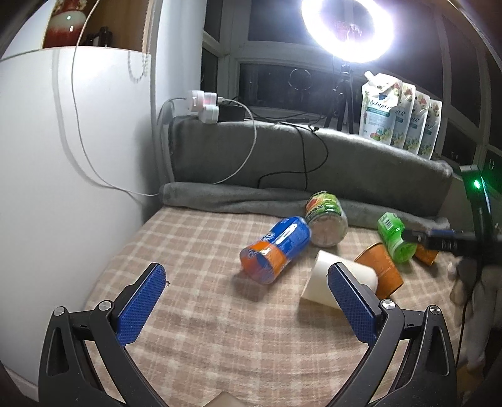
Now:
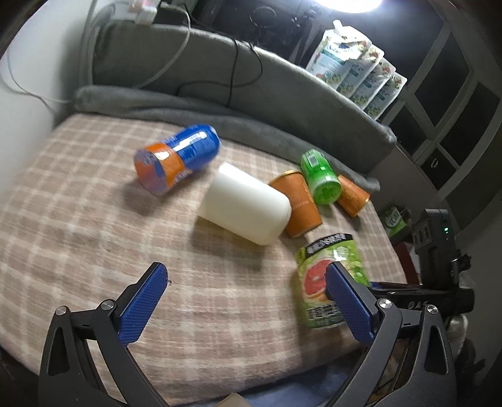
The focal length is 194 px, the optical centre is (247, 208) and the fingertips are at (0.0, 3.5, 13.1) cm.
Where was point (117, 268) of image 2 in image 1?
[235, 345]
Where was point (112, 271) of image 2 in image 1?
[231, 347]
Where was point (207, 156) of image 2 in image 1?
[302, 244]
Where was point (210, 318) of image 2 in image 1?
[315, 377]
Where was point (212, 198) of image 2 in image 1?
[312, 282]
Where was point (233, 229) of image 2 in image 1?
[330, 303]
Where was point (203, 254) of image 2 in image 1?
[308, 328]
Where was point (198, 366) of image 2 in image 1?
out of view
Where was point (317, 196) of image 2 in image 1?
[397, 256]
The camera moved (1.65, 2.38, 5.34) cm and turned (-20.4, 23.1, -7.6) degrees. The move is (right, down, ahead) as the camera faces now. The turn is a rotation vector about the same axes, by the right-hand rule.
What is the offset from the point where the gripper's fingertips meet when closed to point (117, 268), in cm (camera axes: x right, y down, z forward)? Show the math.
Same point in image 1: (235, 345)
Lens distortion: too large to triangulate
Depth by eye ~ 15.4 cm
Right of the camera ~ -13.0 cm
Down from the camera ~ 6.0 cm
Offset = (right, down, depth) - fingertips = (-13.0, 6.0, 15.4) - (0.0, 3.5, 13.1) = (-13.0, 2.5, 2.3) cm
Between the fingers? no
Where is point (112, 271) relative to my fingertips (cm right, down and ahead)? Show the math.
Same point in image 1: (231, 347)
Lens distortion: too large to triangulate
Depth by eye ~ 14.9 cm
Right of the camera ~ -13.3 cm
Down from the camera ~ 6.2 cm
Offset = (right, down, depth) - fingertips = (-13.3, 6.2, 14.9) - (0.0, 3.5, 13.1) = (-13.3, 2.7, 1.8) cm
Between the fingers? no
